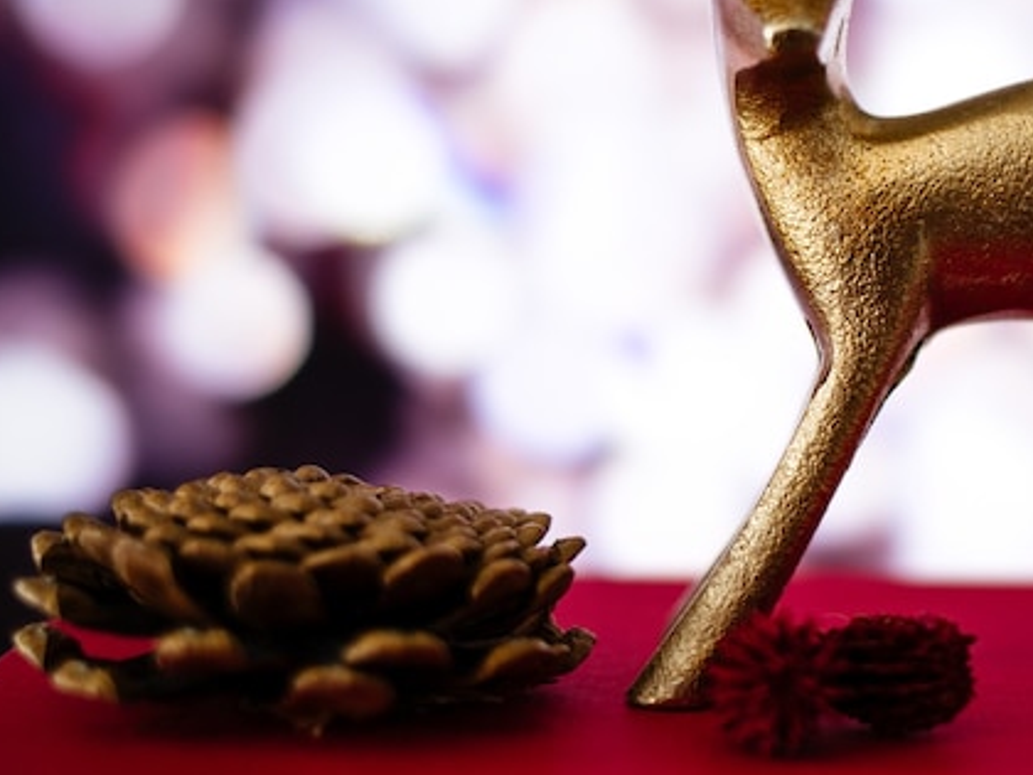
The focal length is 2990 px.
(1) I'd like the distance from the camera to the pine cone at pixel (306, 599). [inches]
Solution: 11.9 inches.
(2) camera to pixel (1021, 143) distance pls
[inches]
Solution: 13.3 inches.
(3) What's the range from the camera to the golden deer figurine at pixel (948, 207)? [inches]
Solution: 13.2 inches.
(4) In this picture, how far from the camera is pixel (921, 306)? [inches]
Solution: 13.3 inches.
(5) Where along the depth axis is pixel (333, 680), counting from the camera? [inches]
Solution: 12.0 inches.
(6) Give me the range from the camera to pixel (168, 540). [inches]
Solution: 12.1 inches.
(7) I want to know how far the pine cone at pixel (306, 599) is from the golden deer figurine at pixel (948, 207). [inches]
Solution: 3.3 inches.
